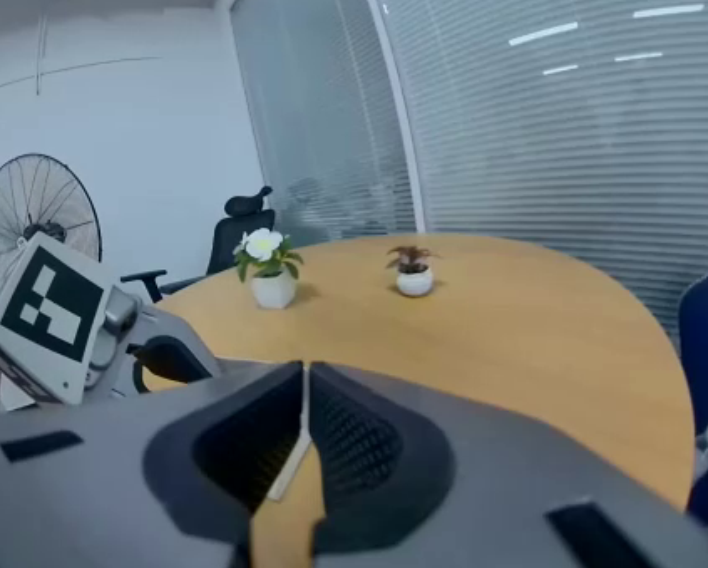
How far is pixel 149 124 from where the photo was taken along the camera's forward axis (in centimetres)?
104.2

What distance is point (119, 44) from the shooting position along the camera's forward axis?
0.74 metres

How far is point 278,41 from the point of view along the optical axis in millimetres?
890

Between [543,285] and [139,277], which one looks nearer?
[543,285]

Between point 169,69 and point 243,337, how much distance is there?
74.37 inches

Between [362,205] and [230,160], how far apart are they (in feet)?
3.41

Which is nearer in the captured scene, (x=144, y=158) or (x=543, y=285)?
(x=543, y=285)

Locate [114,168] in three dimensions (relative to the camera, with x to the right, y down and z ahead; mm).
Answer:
(-1407, -634, 984)

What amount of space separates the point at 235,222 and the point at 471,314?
4.346 feet

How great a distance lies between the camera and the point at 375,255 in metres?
0.70

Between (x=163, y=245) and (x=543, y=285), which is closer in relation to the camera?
(x=543, y=285)

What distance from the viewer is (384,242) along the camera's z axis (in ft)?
2.70

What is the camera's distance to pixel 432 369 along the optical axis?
0.938ft

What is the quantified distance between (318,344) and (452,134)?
0.70 meters

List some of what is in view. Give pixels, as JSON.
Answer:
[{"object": "fan", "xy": [37, 211]}]

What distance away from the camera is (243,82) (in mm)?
1229

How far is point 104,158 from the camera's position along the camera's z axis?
36.60 inches

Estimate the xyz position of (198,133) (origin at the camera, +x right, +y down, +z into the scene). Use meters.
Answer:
(-0.990, -0.950, 1.237)
